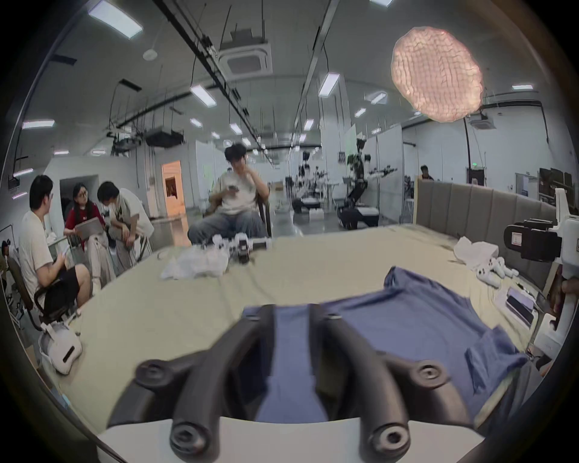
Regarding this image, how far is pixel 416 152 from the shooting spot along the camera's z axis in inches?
236.60

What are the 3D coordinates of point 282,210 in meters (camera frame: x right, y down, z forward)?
(-0.219, -0.614, 4.810)

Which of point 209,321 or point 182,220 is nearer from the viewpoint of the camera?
point 209,321

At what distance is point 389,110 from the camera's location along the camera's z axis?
18.284 feet

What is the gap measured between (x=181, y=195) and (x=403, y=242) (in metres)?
7.777

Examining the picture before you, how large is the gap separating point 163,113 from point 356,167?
23.512 ft

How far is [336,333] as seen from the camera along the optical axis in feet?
0.233

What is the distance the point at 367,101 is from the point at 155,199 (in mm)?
9919

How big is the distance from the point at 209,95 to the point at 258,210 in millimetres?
4191

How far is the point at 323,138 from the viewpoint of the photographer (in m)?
5.448

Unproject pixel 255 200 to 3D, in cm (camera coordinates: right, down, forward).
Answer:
(-33.0, -30.2, 159.5)

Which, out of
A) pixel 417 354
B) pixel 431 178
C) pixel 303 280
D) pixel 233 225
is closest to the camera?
pixel 417 354

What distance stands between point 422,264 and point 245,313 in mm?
708

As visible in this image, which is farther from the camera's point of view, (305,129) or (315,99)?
(305,129)

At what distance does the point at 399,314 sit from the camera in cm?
36.7

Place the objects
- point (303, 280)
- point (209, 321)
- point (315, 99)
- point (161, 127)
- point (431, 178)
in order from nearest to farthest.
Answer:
point (209, 321), point (303, 280), point (431, 178), point (161, 127), point (315, 99)

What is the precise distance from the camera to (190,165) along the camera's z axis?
595.7 cm

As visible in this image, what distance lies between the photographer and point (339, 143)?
543.0cm

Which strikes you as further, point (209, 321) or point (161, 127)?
point (161, 127)

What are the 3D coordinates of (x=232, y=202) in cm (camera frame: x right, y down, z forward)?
(-51.9, -26.7, 149.3)

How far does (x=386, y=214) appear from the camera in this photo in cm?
314.2

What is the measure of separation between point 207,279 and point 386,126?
29.357ft

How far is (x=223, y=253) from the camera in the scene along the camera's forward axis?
29.62 inches
